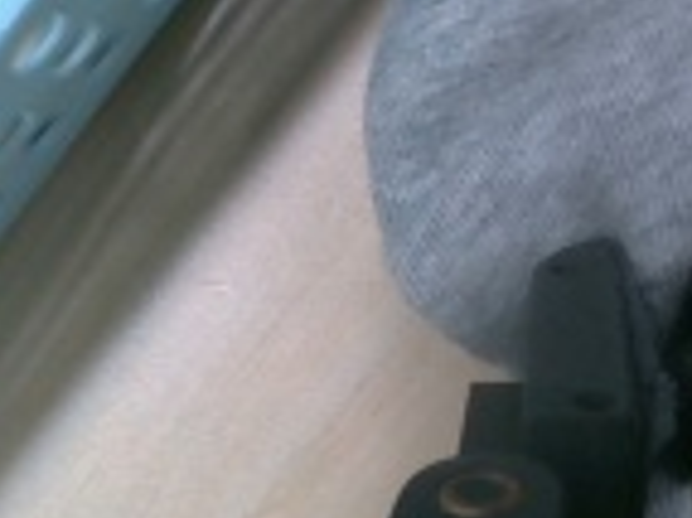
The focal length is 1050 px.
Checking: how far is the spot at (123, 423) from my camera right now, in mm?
Estimated at 198 mm.
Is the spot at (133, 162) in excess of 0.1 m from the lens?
yes
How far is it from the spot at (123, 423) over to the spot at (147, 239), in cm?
I get 3.3 cm.
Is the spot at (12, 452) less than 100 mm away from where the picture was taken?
no
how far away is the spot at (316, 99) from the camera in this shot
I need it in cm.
It's roughly 18.9 cm from the lens.
